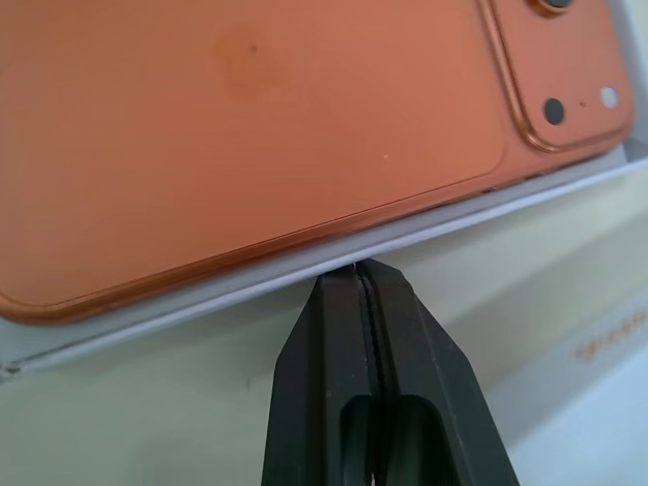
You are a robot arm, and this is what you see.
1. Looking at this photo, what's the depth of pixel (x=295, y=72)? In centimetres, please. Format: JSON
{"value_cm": 8.4}
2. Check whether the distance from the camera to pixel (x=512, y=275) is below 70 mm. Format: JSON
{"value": false}
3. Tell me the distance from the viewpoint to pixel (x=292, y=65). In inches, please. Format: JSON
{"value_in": 3.3}
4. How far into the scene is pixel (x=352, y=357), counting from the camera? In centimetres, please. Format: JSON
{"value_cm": 6.2}
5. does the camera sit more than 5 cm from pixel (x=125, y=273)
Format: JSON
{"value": true}
